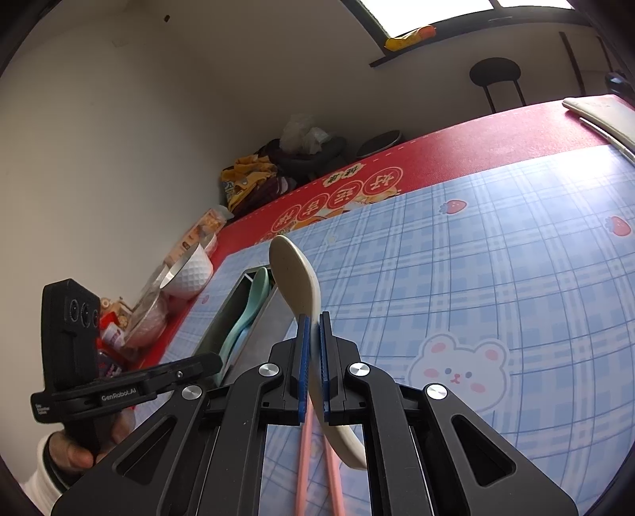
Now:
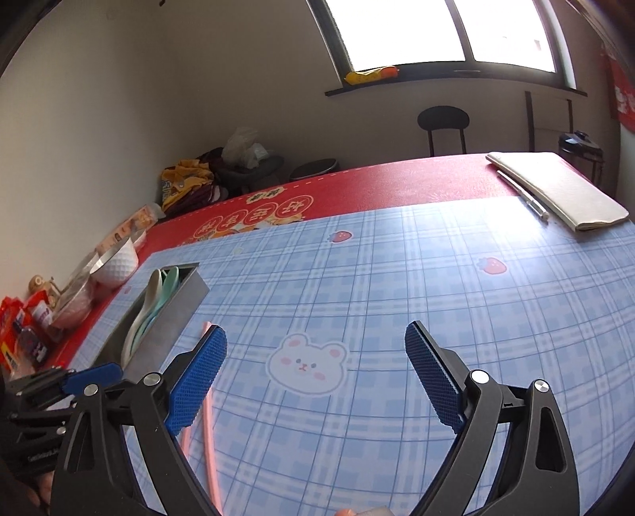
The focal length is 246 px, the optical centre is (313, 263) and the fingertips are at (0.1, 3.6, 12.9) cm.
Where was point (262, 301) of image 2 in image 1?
[382, 296]
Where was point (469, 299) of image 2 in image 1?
[611, 268]
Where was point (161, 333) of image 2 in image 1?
[256, 352]
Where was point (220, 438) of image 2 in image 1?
[351, 481]
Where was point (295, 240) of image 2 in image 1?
[399, 217]
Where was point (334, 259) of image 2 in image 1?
[457, 234]
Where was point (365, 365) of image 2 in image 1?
[529, 365]
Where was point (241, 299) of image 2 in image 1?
[352, 296]
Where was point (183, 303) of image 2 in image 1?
[279, 309]
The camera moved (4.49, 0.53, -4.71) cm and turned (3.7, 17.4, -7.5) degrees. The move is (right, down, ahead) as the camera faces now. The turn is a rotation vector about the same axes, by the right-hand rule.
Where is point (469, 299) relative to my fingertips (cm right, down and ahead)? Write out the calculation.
Same point in image 1: (611, 268)
Lens distortion: too large to triangulate
Depth ≈ 17.0 cm
Right of the camera ≈ 12.8 cm
Down from the camera ≈ 2.9 cm
Offset = (right, down, depth) − fingertips = (12.8, 2.9, 17.0) − (0.1, 3.6, 12.9) = (12.7, -0.7, 4.1) cm
Would closing now pinch that exact spot? no
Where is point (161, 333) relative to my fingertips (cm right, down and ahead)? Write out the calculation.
Same point in image 1: (256, 352)
Lens distortion: too large to triangulate
Depth ≈ 22.4 cm
Right of the camera ≈ -16.7 cm
Down from the camera ≈ 7.6 cm
Offset = (right, down, depth) − fingertips = (-16.7, 7.6, 22.4) − (0.1, 3.6, 12.9) = (-16.8, 4.0, 9.5) cm
Would closing now pinch that exact spot? no
